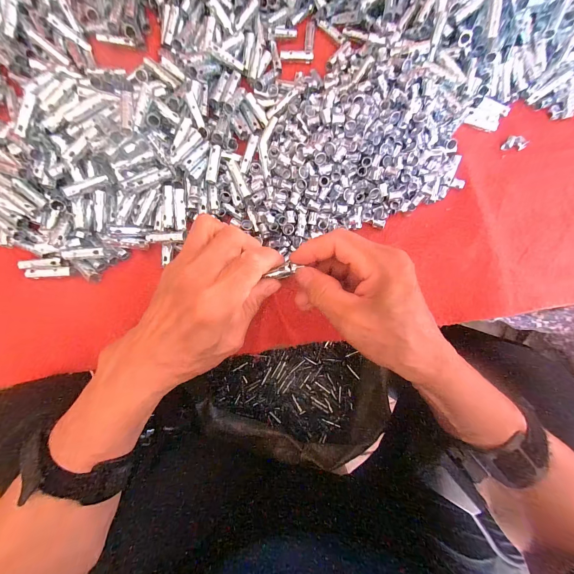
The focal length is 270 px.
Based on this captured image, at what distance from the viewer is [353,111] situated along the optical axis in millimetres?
254

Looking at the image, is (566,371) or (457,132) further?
(566,371)

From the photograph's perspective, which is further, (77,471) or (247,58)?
(247,58)

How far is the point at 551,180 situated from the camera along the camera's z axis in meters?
0.304

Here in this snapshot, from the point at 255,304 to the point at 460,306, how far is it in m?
0.213

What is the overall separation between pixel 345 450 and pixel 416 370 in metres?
0.322

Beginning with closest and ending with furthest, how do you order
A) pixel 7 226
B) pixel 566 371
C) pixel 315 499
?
pixel 7 226 < pixel 315 499 < pixel 566 371

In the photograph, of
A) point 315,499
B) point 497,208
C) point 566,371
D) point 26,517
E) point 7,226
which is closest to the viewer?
point 26,517

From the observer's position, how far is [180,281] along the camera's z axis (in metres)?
0.177

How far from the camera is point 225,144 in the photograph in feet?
0.879

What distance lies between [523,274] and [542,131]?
0.180 m

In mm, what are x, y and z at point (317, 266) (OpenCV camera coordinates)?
(26, -18, 228)

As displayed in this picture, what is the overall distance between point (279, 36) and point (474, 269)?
340 mm

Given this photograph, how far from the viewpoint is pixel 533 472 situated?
0.191 metres

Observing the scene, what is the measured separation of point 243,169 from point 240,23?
16.6 centimetres

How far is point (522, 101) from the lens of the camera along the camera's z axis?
1.023 ft

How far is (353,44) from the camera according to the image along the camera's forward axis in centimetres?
31.6

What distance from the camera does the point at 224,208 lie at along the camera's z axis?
0.278 meters

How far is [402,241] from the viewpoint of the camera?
11.36 inches

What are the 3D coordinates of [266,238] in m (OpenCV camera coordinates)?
(-0.021, -0.050, 0.274)

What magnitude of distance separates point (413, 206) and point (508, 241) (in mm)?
107

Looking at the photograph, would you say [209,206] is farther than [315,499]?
No

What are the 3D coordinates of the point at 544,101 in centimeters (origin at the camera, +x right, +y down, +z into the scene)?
(30.0, -21.6, 31.1)
